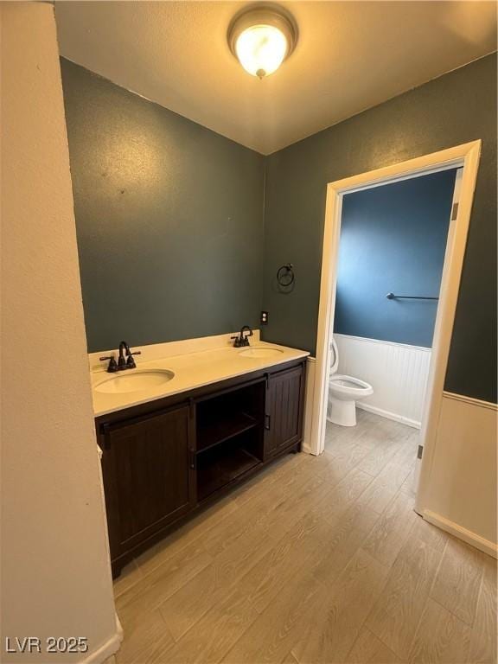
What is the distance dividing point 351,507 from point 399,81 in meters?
2.52

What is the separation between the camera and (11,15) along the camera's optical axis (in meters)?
0.55

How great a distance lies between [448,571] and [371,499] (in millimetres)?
480

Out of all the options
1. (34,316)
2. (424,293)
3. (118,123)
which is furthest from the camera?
(424,293)

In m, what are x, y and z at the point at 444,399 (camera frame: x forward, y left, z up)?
(1.49, -1.12, -0.39)

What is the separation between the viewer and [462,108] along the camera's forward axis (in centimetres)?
133

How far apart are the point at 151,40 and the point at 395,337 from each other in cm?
290

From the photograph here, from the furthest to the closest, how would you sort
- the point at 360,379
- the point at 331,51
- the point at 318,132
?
1. the point at 360,379
2. the point at 318,132
3. the point at 331,51

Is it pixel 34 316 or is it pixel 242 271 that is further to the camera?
pixel 242 271

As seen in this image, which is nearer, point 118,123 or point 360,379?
point 118,123

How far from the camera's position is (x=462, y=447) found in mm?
1460

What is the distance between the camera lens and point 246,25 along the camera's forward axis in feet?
3.59

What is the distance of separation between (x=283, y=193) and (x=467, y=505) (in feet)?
7.98

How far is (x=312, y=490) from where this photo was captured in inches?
71.3

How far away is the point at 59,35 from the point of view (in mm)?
1209

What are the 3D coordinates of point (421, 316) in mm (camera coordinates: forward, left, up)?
(2574, -1699, 149)

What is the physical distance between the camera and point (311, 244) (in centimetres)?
202

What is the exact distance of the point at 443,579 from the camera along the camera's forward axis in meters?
1.28

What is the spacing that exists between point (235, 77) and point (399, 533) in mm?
2723

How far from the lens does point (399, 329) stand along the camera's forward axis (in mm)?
2723

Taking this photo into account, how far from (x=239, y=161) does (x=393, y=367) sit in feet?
8.11

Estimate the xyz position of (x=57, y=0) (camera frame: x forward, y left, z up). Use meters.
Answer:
(1.05, 0.77, 1.34)

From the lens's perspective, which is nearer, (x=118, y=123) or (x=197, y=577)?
(x=197, y=577)
